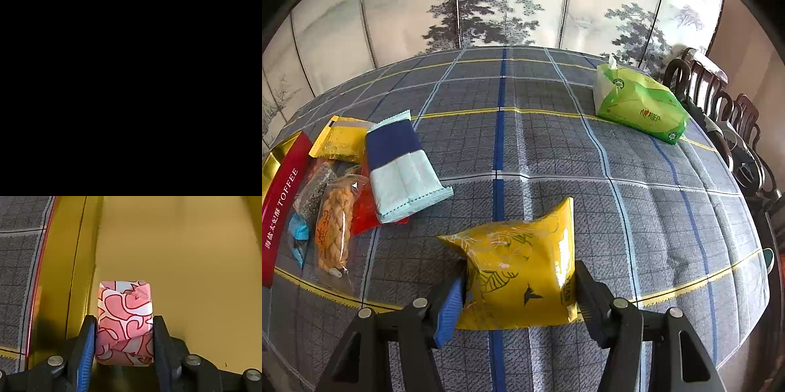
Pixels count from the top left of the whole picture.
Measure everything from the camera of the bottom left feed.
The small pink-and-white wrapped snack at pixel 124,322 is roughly 29mm across.
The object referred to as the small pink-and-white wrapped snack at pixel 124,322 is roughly 47mm long.
